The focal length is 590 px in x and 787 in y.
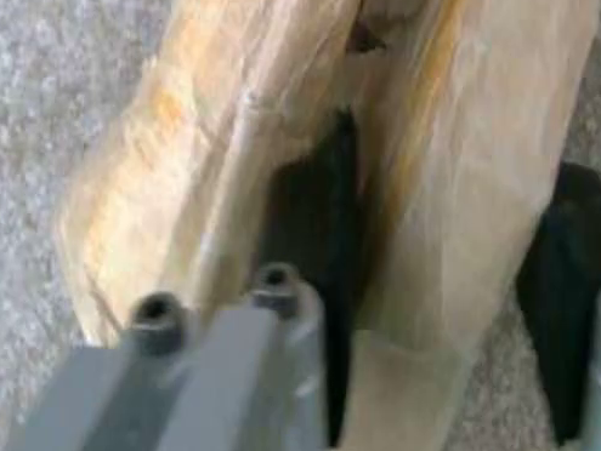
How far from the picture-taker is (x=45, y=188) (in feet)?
0.595

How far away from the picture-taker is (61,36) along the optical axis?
174 mm

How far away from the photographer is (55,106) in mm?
177

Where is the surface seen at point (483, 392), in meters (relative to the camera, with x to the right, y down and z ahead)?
(0.046, 0.031, 0.144)

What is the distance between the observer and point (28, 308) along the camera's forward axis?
0.618ft

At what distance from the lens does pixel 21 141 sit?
0.183 meters

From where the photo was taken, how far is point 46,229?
7.18 inches

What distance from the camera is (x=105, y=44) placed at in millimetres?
169

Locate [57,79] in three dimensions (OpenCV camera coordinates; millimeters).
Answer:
(-68, -31, 176)

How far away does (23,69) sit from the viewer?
17.9 centimetres

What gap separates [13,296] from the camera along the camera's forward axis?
0.624 ft

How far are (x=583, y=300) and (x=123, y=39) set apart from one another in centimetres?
13.1

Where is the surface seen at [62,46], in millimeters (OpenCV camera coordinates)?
(-66, -38, 174)
